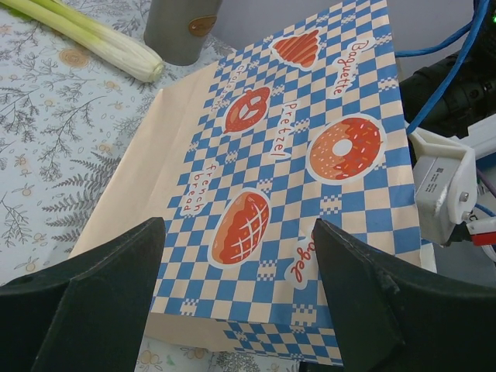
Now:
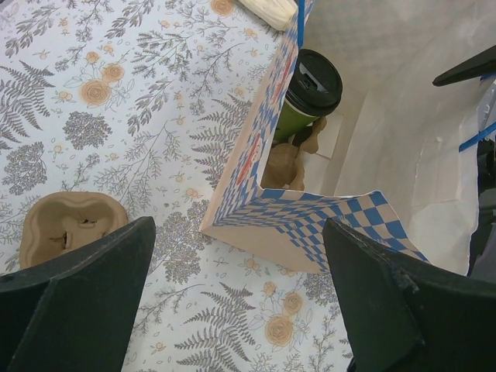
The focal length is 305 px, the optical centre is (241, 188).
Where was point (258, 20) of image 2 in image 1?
[120, 72]
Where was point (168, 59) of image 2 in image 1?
[4, 117]
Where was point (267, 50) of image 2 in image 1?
[134, 102]
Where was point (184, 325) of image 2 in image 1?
out of view
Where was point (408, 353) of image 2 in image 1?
on the gripper
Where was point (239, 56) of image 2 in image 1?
[101, 109]
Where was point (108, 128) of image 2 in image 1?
out of view
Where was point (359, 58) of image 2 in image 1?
hidden
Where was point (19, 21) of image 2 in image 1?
out of view
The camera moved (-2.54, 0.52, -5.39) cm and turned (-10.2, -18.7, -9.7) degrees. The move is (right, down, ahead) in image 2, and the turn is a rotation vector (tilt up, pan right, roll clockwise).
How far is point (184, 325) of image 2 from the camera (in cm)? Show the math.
Match in image 1: out of view, so can't triangulate
Depth ≈ 39.4 cm
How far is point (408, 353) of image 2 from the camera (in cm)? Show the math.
Match in image 1: it moves with the camera, so can't triangulate
Depth ≈ 7.5 cm
